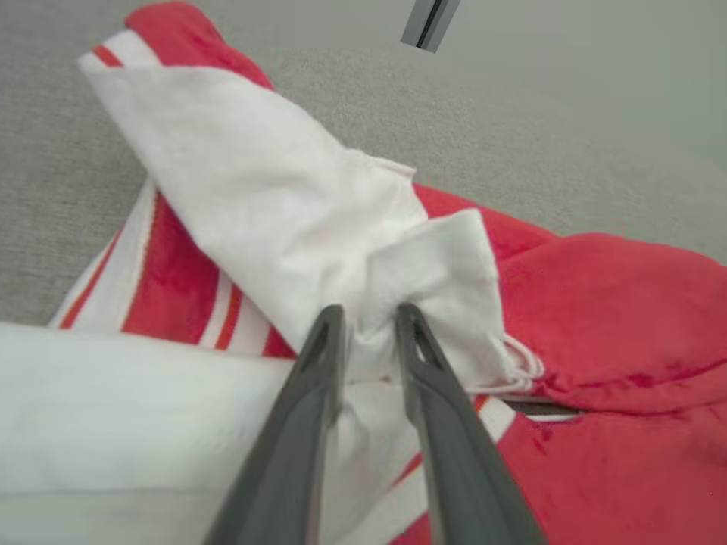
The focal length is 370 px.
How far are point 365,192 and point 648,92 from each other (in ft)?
2.947

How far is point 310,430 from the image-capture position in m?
0.063

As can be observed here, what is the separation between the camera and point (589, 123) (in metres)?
0.366

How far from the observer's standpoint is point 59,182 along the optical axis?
5.24 inches

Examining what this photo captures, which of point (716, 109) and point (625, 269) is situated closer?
point (625, 269)

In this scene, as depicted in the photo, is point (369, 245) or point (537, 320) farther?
point (537, 320)

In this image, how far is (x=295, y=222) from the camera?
0.338 ft

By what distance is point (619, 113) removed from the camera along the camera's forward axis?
75.2 cm

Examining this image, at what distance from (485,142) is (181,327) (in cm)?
21.8

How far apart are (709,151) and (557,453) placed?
1.085 meters

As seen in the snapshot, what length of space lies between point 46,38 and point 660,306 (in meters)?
0.320

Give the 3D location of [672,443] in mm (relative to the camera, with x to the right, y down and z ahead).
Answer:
(123, 68, 135)

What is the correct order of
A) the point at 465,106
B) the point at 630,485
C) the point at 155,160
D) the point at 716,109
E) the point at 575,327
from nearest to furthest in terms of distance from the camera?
the point at 155,160 < the point at 630,485 < the point at 575,327 < the point at 465,106 < the point at 716,109

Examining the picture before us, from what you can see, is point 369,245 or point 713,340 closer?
point 369,245

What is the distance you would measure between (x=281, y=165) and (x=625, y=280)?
0.162 meters

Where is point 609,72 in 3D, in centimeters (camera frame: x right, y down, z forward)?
(46.8, -38.3, 68.7)

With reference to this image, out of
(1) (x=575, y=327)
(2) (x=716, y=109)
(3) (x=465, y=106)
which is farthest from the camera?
(2) (x=716, y=109)

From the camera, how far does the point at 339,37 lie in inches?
11.39

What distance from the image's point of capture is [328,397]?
0.071 meters

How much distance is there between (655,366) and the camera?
0.500 ft

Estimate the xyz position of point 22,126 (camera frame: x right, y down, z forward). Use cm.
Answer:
(-13.0, -5.6, 14.3)

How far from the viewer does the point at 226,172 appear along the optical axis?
10.1 centimetres

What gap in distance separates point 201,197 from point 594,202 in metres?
0.253
